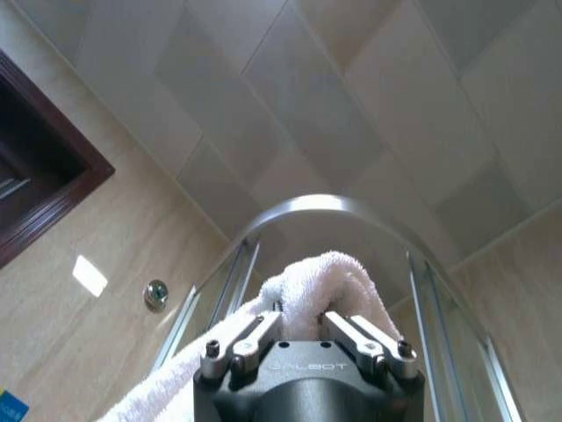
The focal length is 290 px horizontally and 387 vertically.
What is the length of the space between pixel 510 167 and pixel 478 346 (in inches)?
22.18

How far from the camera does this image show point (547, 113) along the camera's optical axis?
1.03 metres

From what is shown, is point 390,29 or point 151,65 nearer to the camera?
point 390,29

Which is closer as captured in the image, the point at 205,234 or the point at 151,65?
the point at 151,65

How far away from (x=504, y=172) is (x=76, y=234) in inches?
66.25

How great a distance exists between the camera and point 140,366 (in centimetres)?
102.5

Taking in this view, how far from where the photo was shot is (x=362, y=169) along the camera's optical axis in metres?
1.27

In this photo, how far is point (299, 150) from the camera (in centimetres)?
129.6

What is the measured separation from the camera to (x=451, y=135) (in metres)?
1.13

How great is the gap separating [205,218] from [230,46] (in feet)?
2.25

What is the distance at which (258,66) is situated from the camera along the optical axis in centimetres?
118.1

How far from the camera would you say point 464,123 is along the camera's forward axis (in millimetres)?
1102

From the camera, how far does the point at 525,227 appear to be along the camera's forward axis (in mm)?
1181

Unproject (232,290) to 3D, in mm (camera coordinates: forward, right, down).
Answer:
(915, -167, 180)

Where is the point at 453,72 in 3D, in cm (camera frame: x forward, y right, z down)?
(104.2, 62.3, -39.4)

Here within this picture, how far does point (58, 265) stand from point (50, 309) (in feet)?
0.39

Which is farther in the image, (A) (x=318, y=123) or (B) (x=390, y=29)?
(A) (x=318, y=123)
